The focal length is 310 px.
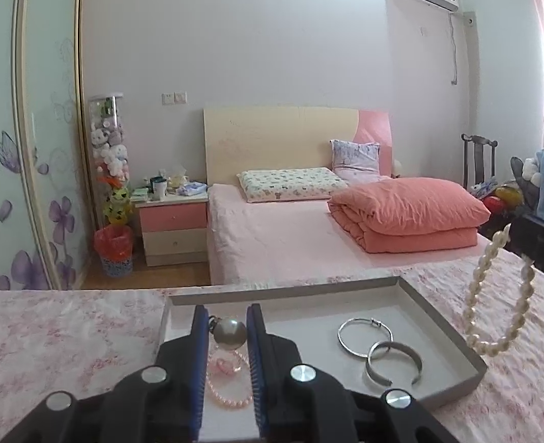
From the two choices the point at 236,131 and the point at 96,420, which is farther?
the point at 236,131

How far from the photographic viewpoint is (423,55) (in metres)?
2.31

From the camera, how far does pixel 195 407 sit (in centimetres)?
6.3

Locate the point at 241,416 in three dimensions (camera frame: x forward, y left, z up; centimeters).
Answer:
(23.6, 2.1, -17.0)

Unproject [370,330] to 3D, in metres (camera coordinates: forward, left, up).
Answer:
(0.355, -0.124, -0.130)

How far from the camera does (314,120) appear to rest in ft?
7.23

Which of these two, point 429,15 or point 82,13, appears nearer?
point 82,13

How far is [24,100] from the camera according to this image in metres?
1.02

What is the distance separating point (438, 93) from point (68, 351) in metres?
3.15

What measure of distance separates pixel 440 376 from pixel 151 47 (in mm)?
2300

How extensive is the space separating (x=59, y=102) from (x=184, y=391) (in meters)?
2.00

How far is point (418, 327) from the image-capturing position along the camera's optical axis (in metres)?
0.36

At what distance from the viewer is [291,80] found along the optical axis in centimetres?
214.0

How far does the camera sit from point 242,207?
175.0 centimetres

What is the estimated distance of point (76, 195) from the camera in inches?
68.47

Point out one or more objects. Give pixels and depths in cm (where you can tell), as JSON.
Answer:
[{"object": "shallow grey tray", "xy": [440, 309]}, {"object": "pink bead bracelet", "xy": [227, 388]}, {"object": "pink bed", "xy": [280, 232], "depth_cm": 143.2}, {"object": "nightstand", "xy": [173, 227], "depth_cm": 189.9}]

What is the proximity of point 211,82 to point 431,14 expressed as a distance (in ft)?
7.24

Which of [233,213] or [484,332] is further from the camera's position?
[233,213]
